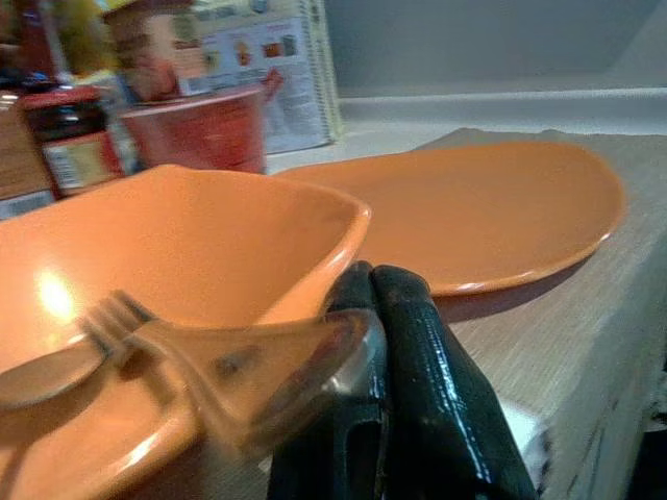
Out of the surface at 172,93 and the surface at 240,67, which one is the farther away? Answer in JSON.
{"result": "surface at 240,67"}

Depth reading at the surface at 58,106 (centimeters)? Answer in JSON.
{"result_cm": 35.3}

I'm trying to figure out if the surface at 547,118 or the surface at 514,382 is closer to the camera. Which? Answer in JSON.
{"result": "surface at 514,382"}

The surface at 240,67 and the surface at 48,156: distance (centimeters)? Answer in JSON.
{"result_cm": 21.2}

Which lies at the greater depth: the surface at 48,156 or the surface at 329,266? Answer in JSON.
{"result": "surface at 48,156"}

What distance separates the surface at 58,106 from the surface at 172,93 (centimeters)? Answer in JSON.
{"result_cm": 9.3}

